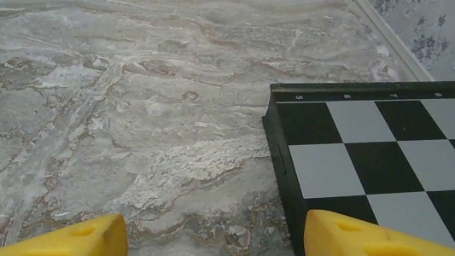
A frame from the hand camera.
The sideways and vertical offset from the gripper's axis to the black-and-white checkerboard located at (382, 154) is 11.5 cm right and 5.7 cm down.
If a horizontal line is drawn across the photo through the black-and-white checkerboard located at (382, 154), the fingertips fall below it.
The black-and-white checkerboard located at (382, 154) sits 22.6 cm from the camera.
